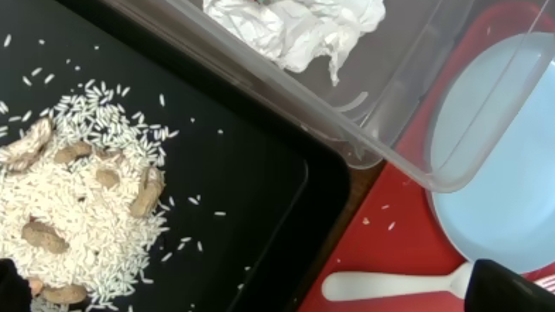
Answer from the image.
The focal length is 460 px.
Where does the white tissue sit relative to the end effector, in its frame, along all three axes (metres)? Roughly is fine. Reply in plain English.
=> Roughly 0.05 m to the right, 0.01 m up and 0.21 m forward.
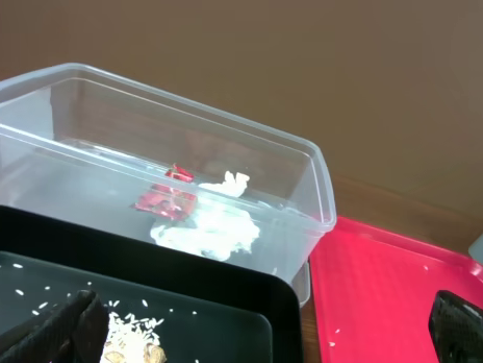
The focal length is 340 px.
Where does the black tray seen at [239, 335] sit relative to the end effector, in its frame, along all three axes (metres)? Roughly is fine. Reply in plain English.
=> Roughly 0.02 m to the left, 0.16 m down and 0.13 m forward.
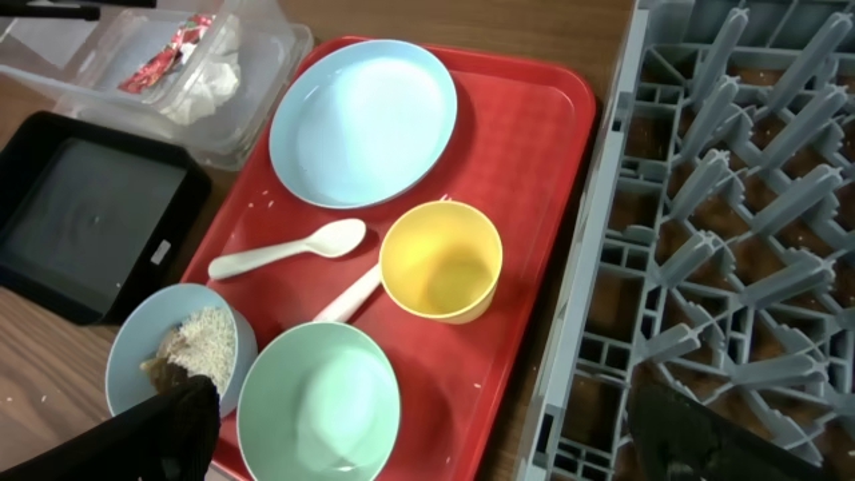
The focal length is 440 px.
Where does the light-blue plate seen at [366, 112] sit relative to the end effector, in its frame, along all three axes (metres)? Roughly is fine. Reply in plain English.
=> Roughly 0.06 m to the left, 0.01 m up and 0.37 m forward.
